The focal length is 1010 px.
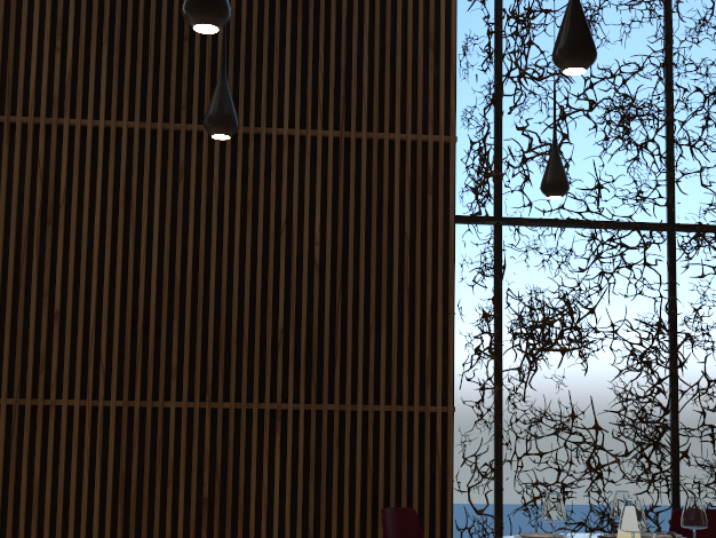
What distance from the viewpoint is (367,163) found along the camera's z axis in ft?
23.8

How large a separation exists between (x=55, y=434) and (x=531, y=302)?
3443 millimetres

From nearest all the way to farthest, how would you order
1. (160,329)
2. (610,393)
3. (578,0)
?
(578,0) < (160,329) < (610,393)

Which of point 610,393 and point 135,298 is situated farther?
point 610,393

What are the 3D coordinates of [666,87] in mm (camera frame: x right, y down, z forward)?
(2277, -1336, 7515)

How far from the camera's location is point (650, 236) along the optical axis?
7.35m

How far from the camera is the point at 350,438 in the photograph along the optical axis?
273 inches

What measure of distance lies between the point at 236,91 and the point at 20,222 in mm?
1738

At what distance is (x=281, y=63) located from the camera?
731 centimetres

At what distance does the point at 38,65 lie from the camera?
23.5ft

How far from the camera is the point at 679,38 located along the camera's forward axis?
8034 mm

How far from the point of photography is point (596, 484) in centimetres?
742

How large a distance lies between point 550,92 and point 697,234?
156 centimetres

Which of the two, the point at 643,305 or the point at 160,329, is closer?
the point at 160,329

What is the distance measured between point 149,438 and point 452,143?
2.94 metres

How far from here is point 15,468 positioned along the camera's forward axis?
669 cm

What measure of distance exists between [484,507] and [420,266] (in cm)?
185

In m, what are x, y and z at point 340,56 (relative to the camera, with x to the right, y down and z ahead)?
(-0.12, -1.51, 7.35)

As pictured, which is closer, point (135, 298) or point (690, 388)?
point (135, 298)

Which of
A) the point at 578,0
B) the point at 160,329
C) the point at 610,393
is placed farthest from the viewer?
the point at 610,393

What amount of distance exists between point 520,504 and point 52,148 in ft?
13.7

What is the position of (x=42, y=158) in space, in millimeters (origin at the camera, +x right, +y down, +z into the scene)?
(-2141, -746, 7009)

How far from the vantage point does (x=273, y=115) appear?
7.19 metres
